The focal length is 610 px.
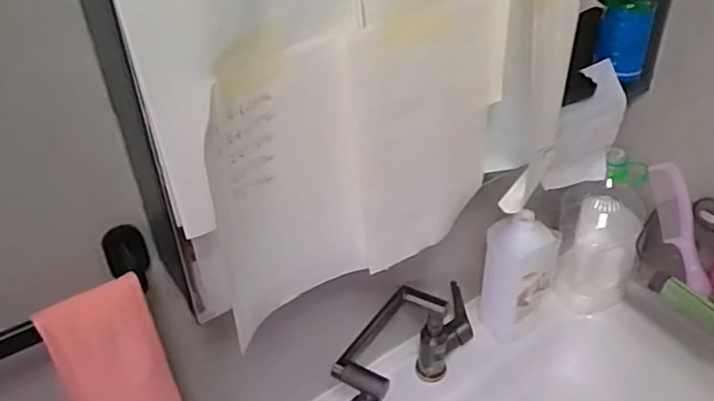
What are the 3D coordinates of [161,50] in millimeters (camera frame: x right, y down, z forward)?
(-129, -101, 416)

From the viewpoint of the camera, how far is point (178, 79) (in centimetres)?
42.9

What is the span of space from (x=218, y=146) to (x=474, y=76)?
0.290m

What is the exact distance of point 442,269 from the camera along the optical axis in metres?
0.964

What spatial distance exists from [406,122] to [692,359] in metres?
0.702

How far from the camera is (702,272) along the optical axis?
2.837 ft

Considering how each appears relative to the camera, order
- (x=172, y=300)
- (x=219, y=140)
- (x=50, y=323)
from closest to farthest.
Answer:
(x=219, y=140)
(x=50, y=323)
(x=172, y=300)

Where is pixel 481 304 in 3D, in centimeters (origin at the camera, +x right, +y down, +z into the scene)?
(21.2, 17.6, 101.5)

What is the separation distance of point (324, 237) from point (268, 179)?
10.3 cm

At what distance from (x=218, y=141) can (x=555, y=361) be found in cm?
76.8

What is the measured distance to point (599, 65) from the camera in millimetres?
820

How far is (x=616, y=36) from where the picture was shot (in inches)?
31.81

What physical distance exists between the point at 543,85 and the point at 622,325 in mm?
526

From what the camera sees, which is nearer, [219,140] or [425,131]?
[219,140]

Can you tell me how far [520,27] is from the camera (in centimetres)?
61.2

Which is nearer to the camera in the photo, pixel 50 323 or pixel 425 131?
pixel 50 323

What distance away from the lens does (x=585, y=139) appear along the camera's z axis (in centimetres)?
83.3

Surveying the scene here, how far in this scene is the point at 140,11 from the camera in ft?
1.299

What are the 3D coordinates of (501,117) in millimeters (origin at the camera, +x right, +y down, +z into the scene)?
(164, -94, 666)

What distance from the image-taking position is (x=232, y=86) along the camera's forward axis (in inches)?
17.59

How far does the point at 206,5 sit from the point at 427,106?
0.792ft

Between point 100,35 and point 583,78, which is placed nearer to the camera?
point 100,35

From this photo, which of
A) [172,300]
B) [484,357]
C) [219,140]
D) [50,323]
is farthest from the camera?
[484,357]
